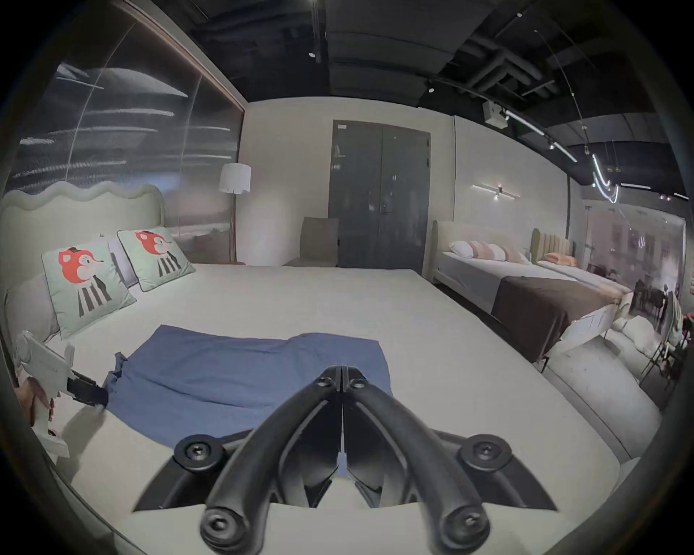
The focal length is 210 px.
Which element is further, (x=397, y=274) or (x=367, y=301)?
(x=397, y=274)

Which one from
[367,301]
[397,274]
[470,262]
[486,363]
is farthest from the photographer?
[470,262]

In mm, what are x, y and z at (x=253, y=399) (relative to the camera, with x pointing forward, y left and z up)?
(299, 164, -212)

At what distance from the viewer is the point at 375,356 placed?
449 millimetres

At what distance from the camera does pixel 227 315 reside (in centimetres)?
59.5

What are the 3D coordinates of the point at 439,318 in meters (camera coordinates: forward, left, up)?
(0.659, -0.320, -0.139)

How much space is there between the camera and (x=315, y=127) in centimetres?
237.6

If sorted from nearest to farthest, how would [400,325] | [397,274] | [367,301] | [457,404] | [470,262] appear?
[457,404] → [400,325] → [367,301] → [397,274] → [470,262]

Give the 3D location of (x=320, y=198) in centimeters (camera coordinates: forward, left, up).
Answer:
(266.3, 35.7, 109.8)

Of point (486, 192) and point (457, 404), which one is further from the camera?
point (486, 192)

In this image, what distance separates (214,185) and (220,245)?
771 millimetres

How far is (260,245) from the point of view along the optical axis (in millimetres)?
2721

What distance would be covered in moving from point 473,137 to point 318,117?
2484 mm

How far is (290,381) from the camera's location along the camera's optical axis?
354 millimetres

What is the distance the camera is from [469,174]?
260.9 cm

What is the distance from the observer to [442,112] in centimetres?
235.7

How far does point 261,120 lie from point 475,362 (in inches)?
139.12

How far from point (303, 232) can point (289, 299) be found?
4.387 ft

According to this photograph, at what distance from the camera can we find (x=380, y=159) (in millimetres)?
2558

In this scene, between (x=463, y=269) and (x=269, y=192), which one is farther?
(x=269, y=192)

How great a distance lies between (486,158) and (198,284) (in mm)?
4051

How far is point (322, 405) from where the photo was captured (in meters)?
0.08

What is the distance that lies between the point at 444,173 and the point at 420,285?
2532 mm
